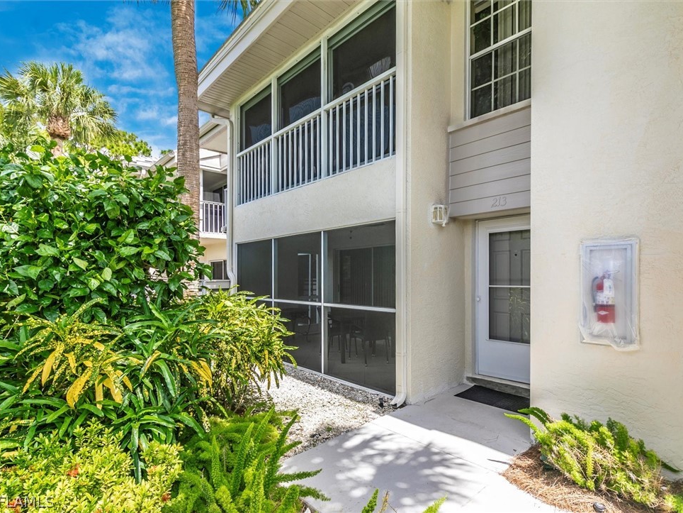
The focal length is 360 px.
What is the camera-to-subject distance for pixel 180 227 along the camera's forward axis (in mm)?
3117

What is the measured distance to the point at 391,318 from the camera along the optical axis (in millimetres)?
4801

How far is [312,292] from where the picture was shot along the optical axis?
6117mm

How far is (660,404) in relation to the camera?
2.80 meters

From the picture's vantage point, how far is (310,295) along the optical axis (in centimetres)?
616

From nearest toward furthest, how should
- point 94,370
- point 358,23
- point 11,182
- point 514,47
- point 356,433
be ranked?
point 94,370 → point 11,182 → point 356,433 → point 514,47 → point 358,23

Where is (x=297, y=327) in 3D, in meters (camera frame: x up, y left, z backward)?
(-1.26, 0.78, -6.49)

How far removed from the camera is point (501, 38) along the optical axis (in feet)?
15.5

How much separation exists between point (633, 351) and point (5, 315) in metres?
4.66

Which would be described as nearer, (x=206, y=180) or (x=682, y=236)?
(x=682, y=236)

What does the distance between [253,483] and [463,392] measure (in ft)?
11.8

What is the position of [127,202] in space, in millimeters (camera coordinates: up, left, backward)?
(400, 1587, -2771)

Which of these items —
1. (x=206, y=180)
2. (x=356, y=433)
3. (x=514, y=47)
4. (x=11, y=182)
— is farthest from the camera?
(x=206, y=180)

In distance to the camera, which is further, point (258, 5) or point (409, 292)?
point (258, 5)

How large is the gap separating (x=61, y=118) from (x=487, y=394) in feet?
47.0

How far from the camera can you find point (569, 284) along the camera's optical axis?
3.30 m

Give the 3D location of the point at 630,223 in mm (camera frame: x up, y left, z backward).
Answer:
(277, -2408, -2957)

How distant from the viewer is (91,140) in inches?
499

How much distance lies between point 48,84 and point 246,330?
42.6ft

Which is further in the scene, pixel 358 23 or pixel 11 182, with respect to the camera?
pixel 358 23

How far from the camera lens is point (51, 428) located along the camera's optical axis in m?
2.22

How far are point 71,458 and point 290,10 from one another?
599 cm

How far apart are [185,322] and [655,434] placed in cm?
382
